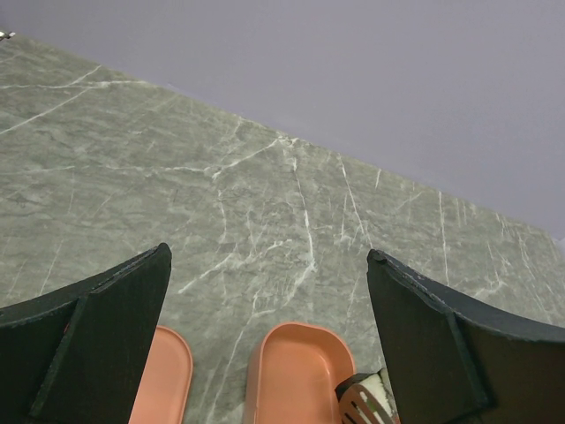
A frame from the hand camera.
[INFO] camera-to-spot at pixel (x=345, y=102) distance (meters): 0.57
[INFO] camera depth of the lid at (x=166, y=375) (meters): 0.31
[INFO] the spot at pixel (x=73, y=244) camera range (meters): 0.35
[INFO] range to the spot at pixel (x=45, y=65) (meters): 0.48
